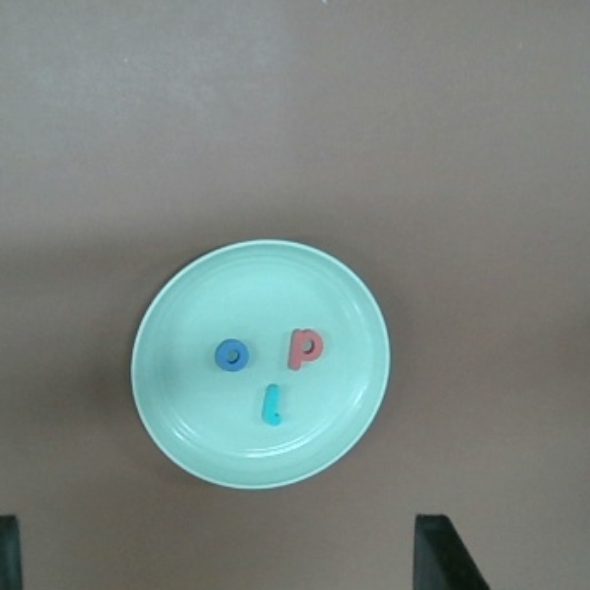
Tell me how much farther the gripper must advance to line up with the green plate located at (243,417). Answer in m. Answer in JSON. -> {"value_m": 0.361}
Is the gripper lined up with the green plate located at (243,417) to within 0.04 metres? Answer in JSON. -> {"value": false}
